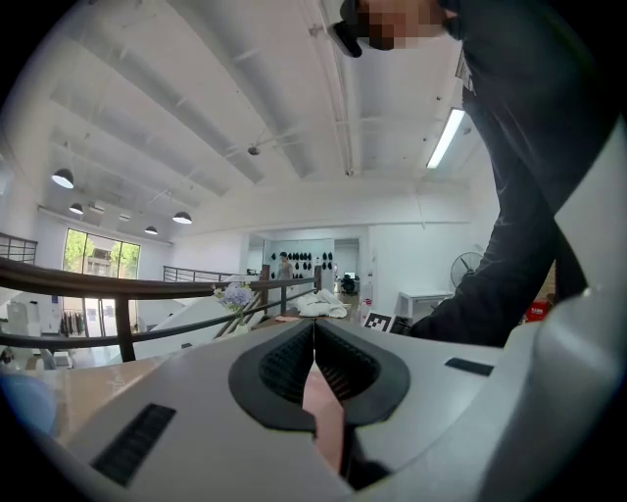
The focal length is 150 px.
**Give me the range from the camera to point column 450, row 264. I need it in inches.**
98.1 inches

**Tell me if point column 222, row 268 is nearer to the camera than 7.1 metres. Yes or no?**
Yes

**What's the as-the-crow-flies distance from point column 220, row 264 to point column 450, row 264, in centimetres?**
605.1 centimetres

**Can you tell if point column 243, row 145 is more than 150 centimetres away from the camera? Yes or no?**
Yes

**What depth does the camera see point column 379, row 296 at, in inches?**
114.3 inches

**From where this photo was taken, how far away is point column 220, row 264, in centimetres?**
419.7 centimetres

